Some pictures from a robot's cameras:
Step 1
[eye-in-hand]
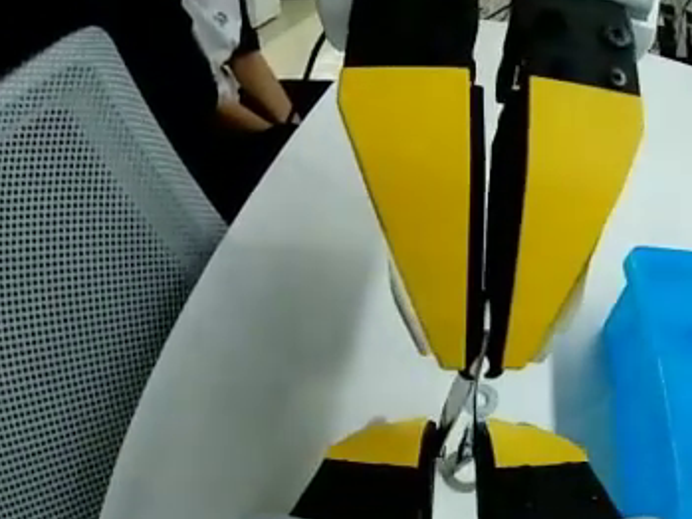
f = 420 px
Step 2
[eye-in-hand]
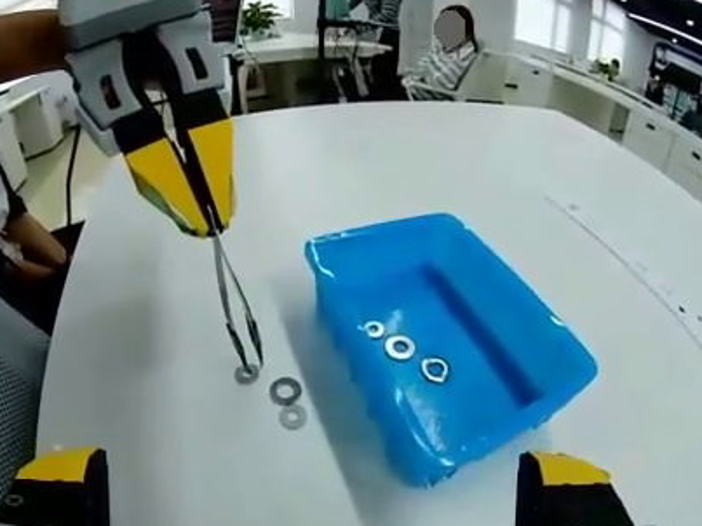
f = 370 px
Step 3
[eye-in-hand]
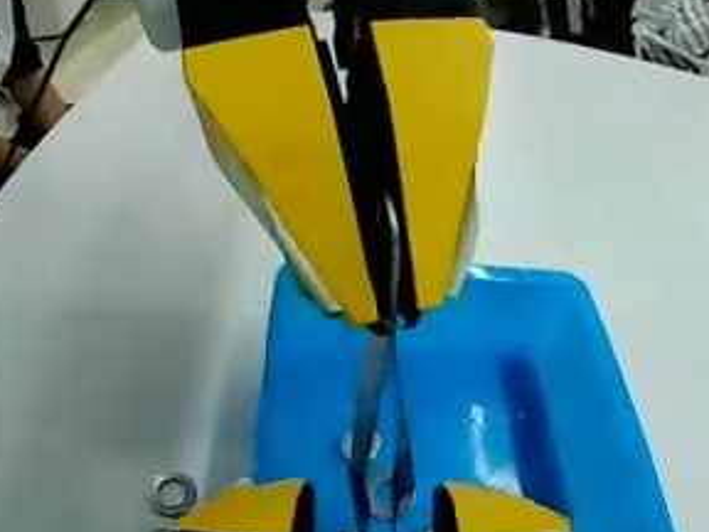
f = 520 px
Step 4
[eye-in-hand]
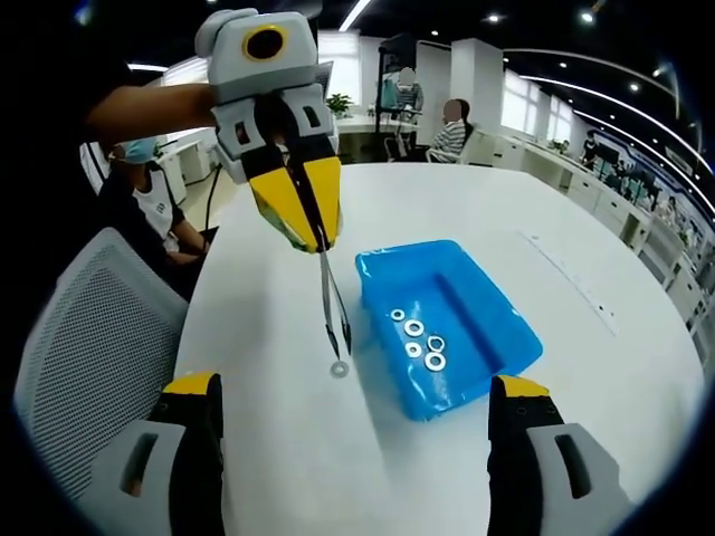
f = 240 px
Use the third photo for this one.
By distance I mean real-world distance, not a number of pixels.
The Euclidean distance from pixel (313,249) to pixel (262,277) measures 19 cm.
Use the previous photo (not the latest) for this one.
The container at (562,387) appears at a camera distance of 19 cm.
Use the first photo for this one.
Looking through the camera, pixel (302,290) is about 22 cm away.
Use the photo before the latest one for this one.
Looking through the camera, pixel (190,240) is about 28 cm away.
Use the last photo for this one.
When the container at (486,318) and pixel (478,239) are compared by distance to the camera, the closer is the container at (486,318).
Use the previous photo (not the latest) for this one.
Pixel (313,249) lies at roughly 7 cm from the camera.
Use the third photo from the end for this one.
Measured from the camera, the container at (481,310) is 26 cm away.
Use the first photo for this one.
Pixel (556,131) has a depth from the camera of 5 cm.
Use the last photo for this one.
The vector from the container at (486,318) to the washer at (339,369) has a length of 15 cm.
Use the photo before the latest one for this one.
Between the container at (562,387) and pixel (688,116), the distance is 48 cm.
